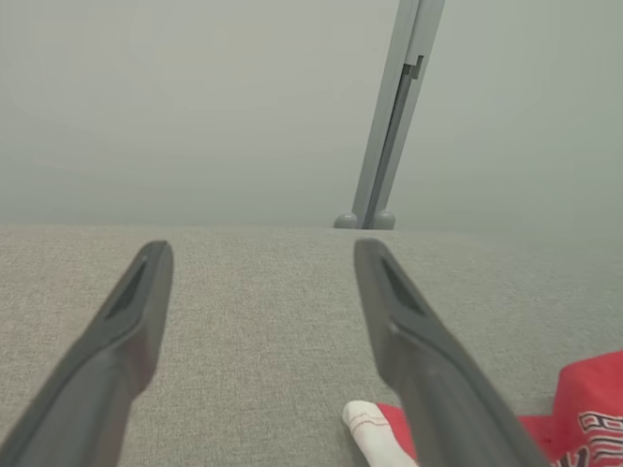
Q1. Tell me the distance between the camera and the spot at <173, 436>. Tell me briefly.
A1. It's about 9.0 in away.

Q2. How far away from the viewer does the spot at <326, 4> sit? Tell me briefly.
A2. That's 24.3 in.

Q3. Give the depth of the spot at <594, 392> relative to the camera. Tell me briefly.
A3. About 8.7 in.

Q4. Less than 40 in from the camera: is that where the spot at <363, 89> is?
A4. Yes

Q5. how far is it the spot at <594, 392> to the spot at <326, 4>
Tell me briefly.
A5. roughly 22.2 in

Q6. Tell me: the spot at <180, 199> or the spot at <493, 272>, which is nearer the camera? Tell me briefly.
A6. I'd say the spot at <493, 272>.

